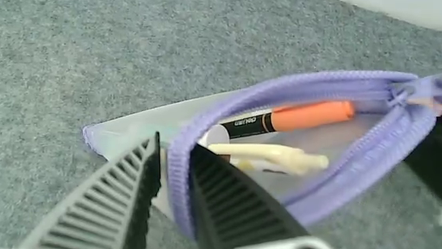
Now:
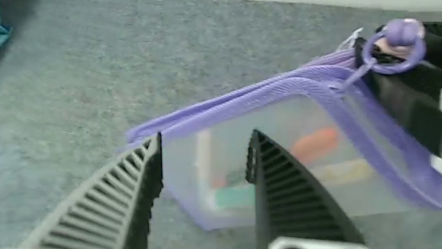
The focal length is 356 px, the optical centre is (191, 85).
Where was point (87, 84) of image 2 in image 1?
[15, 34]
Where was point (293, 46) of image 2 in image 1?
[286, 39]
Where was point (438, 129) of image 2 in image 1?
out of view
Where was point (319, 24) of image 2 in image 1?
[319, 20]
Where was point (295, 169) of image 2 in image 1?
on the gripper
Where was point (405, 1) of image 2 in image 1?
[416, 14]
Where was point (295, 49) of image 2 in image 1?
[287, 44]
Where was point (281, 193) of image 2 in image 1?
on the gripper
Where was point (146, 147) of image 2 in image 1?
on the gripper
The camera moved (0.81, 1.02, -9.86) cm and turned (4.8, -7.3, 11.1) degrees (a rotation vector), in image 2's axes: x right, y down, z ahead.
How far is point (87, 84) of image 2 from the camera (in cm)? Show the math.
Match in image 1: (15, 34)
Lens distortion: small
Without the rotation = (15, 34) rotated by (-4.8, 7.3, -11.1) degrees = (66, 94)
Parallax in x = 66 − 87 = -21 px
Pixels from centre = 66 − 191 = -125 px
Depth = (focal length × move right − pixels from centre × move ahead) ÷ parallax = (356 × 0.81 − (-125) × (-9.86)) ÷ (-21) = (288.36 − 1232.5) ÷ (-21) = -944.14 ÷ (-21) = 45.0 cm
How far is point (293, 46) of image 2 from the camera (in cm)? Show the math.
Match in image 1: (286, 39)
Lens distortion: small
Without the rotation = (286, 39) rotated by (-4.8, 7.3, -11.1) degrees = (327, 45)
Parallax in x = 327 − 293 = 34 px
Pixels from centre = 327 − 191 = 136 px
Depth = (focal length × move right − pixels from centre × move ahead) ÷ parallax = (356 × 0.81 − 136 × (-9.86)) ÷ 34 = (288.36 − (-1340.96)) ÷ 34 = 1629.32 ÷ 34 = 47.9 cm
